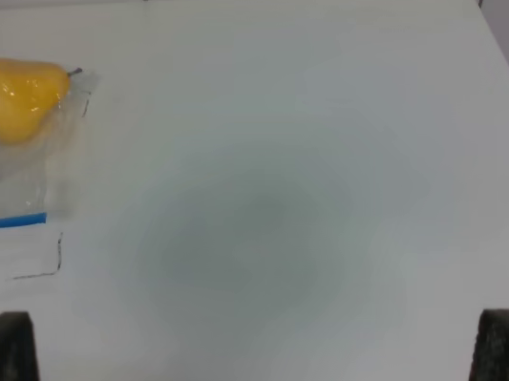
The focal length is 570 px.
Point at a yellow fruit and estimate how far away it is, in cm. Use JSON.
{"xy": [10, 97], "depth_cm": 49.7}
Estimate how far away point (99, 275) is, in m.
0.451
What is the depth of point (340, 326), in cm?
40.5
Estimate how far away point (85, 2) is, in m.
0.734
